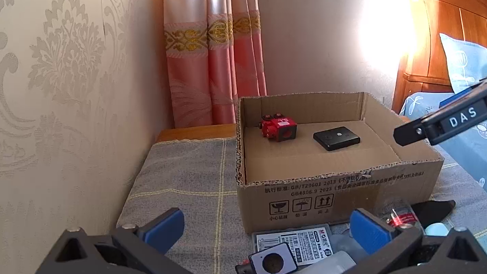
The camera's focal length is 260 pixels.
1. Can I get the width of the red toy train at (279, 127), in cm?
6.1 cm
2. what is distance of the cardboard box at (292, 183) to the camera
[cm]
24.2 cm
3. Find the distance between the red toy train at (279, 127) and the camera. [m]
0.410 m
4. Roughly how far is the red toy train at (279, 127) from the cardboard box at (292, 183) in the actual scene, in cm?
18.2 cm
